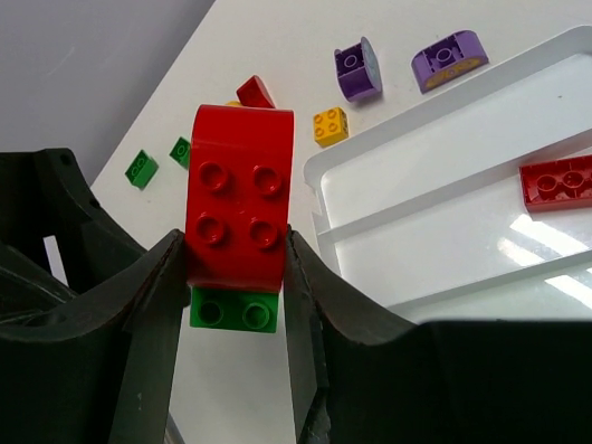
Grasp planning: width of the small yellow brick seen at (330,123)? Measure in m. Approx. 0.036 m.
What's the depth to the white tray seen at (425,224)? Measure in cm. Approx. 38.4 cm.
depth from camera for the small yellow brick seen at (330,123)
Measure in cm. Approx. 45.8 cm.
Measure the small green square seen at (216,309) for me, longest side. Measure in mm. Approx. 30 mm.
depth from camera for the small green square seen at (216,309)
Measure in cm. Approx. 15.2 cm.
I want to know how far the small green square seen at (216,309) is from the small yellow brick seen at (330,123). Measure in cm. Approx. 33.9 cm.
